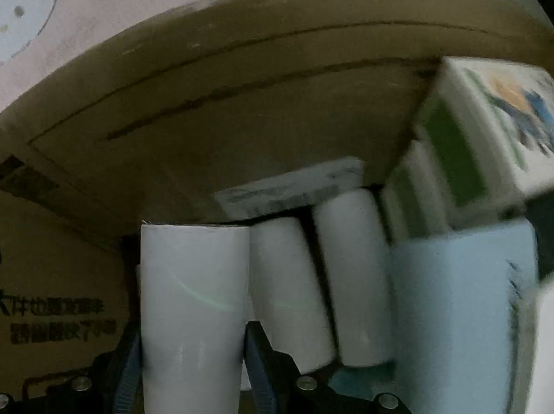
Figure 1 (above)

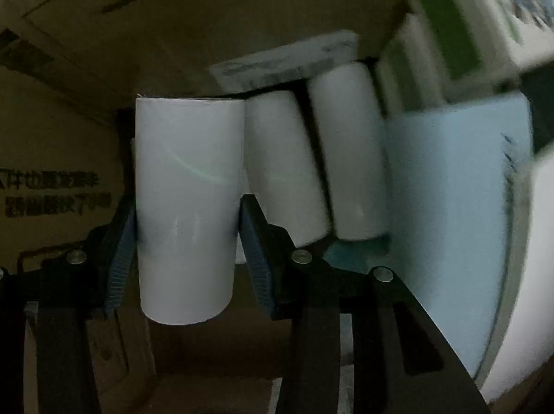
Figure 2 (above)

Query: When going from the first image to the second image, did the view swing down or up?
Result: Down
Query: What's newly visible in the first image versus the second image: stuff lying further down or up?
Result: Up
